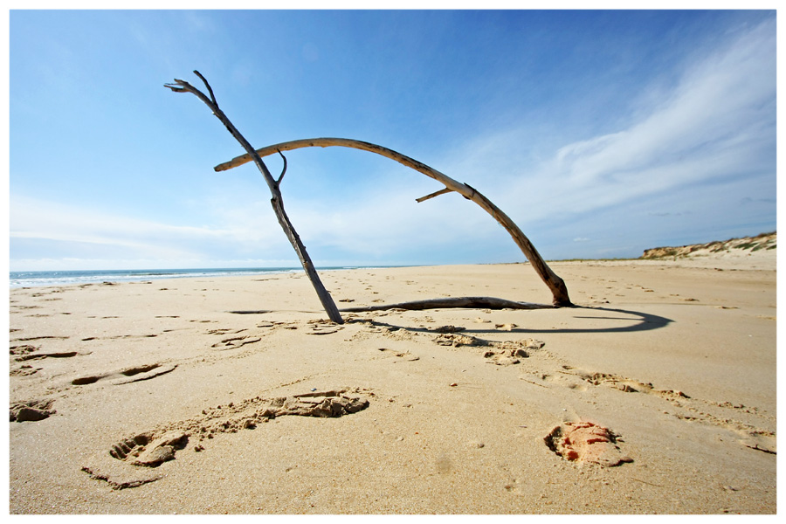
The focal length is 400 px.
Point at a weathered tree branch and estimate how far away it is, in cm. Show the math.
Position in the image: (439, 177)
Edge pixels: (237, 156), (565, 287)
Span in pixels = sqrt((565 - 237)^2 + (287 - 156)^2) = 353 px
Physical span: about 280.1 cm
Distance from the camera = focal length * physical span / span in pixels = 400 * 280.1 / 353 = 317.4 cm
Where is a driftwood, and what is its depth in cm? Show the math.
Position in the image: (398, 158)
Edge pixels: (164, 85), (569, 305)
Span in pixels = sqrt((569 - 164)^2 + (305 - 85)^2) = 461 px
Physical span: about 359.8 cm
Distance from the camera = focal length * physical span / span in pixels = 400 * 359.8 / 461 = 312.2 cm
